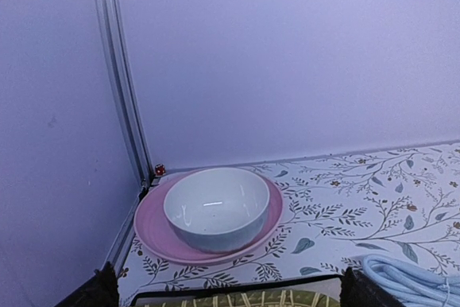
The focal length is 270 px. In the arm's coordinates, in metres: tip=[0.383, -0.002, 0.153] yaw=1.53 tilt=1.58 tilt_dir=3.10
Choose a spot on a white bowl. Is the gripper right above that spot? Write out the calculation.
White bowl: at (216, 208)
Where the gripper would land: below the picture
Offset right in the picture ≈ -0.029 m
Offset up in the picture ≈ 0.201 m
Picture right, in the arm's axes = (cos(yaw), sin(yaw)) = (cos(1.53), sin(1.53)) = (0.041, 0.999)
Picture up, in the arm's axes = (-sin(yaw), cos(yaw)) = (-0.999, 0.041)
Move = offset right * picture right + offset up * picture up = -0.029 * (0.041, 0.999) + 0.201 * (-0.999, 0.041) = (-0.202, -0.021) m
Goal = tip + move = (0.383, -0.002) + (-0.202, -0.021) = (0.181, -0.023) m
Distance to move = sqrt((-0.202)^2 + (-0.021)^2) = 0.203 m
Lined up (within 0.02 m)? 0.203 >= 0.02, so no
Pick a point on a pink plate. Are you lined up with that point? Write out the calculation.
Pink plate: at (152, 228)
Where the gripper would land: below the picture
Offset right in the picture ≈ -0.114 m
Offset up in the picture ≈ 0.192 m
Picture right, in the arm's axes = (cos(yaw), sin(yaw)) = (cos(1.53), sin(1.53)) = (0.041, 0.999)
Picture up, in the arm's axes = (-sin(yaw), cos(yaw)) = (-0.999, 0.041)
Move = offset right * picture right + offset up * picture up = -0.114 * (0.041, 0.999) + 0.192 * (-0.999, 0.041) = (-0.196, -0.106) m
Goal = tip + move = (0.383, -0.002) + (-0.196, -0.106) = (0.187, -0.108) m
Distance to move = sqrt((-0.196)^2 + (-0.106)^2) = 0.223 m
Lined up (within 0.02 m)? 0.223 >= 0.02, so no
